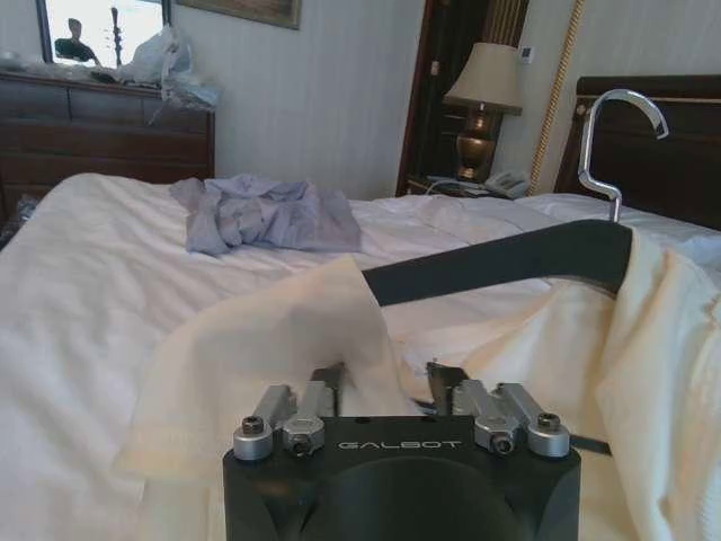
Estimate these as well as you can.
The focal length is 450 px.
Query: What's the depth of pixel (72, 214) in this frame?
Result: Pixel (72, 214) sits about 38.7 in away.
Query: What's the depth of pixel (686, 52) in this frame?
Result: Pixel (686, 52) sits about 66.1 in away.
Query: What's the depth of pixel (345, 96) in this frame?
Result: Pixel (345, 96) sits about 129.3 in away.
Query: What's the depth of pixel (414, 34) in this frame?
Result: Pixel (414, 34) sits about 130.0 in away.
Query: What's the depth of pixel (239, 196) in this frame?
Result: Pixel (239, 196) sits about 41.0 in away.
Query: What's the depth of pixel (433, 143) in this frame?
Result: Pixel (433, 143) sits about 137.0 in away.
